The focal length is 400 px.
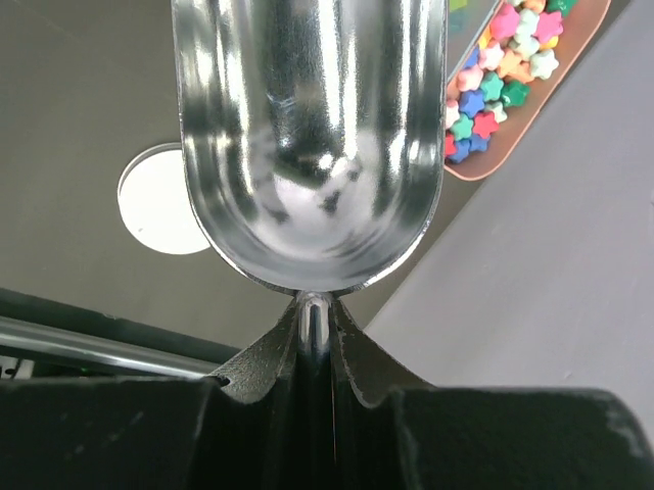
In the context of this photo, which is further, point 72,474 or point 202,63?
point 202,63

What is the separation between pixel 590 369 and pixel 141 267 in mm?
387

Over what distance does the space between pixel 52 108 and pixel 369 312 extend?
0.344 m

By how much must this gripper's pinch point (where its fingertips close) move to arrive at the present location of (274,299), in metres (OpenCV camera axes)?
(-0.047, 0.030, 0.242)

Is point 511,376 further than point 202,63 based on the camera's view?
Yes

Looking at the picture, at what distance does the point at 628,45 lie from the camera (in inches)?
16.22

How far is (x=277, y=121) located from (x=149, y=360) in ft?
1.137

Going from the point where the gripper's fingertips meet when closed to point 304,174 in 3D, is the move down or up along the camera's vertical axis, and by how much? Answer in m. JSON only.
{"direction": "up", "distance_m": 0.038}

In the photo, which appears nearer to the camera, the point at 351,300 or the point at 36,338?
the point at 36,338

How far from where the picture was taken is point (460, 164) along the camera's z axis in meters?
0.364

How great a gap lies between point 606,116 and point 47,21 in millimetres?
480

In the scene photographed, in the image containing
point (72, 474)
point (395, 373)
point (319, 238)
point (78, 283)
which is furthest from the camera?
point (78, 283)

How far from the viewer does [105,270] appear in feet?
1.012

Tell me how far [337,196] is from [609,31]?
44.6cm

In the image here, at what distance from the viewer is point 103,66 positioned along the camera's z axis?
0.792 feet

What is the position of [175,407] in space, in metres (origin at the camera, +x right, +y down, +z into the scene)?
(-0.012, 0.013, 0.032)

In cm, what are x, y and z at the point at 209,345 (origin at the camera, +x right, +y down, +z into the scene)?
(-11.5, 9.5, 39.1)

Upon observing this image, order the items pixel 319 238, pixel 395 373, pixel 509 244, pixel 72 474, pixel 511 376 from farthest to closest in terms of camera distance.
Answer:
pixel 509 244 → pixel 511 376 → pixel 319 238 → pixel 395 373 → pixel 72 474

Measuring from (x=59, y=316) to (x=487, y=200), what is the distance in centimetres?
43.3

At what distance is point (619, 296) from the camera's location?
0.344 metres

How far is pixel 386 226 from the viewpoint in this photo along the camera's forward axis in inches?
3.98

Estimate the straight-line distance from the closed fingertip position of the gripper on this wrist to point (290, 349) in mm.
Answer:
58

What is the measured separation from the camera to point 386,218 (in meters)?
0.101

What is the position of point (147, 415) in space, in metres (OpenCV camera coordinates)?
(-0.014, 0.013, 0.032)

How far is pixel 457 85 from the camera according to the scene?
330mm

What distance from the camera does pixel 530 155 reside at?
441 millimetres

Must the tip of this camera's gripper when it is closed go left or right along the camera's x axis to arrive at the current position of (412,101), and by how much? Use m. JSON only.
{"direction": "right", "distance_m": 0.024}
